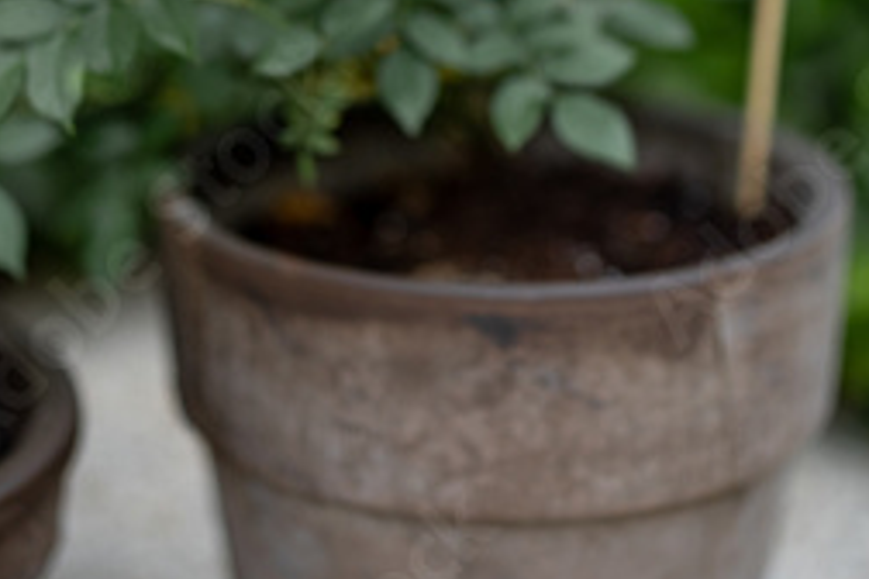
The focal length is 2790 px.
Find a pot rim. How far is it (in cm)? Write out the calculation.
Pixel: (529, 294)
Opposite edges: (177, 239), (846, 211)
Span in pixels = sqrt((846 - 177)^2 + (239 - 211)^2) = 670 px
Physical span: about 26.1 cm
Distance = focal length * physical span / span in pixels = 2790 * 26.1 / 670 = 108.7 cm
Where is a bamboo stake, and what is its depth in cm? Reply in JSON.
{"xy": [767, 32], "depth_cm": 122.7}
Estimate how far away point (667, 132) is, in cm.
125.7
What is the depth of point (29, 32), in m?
1.041
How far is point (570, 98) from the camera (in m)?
1.093
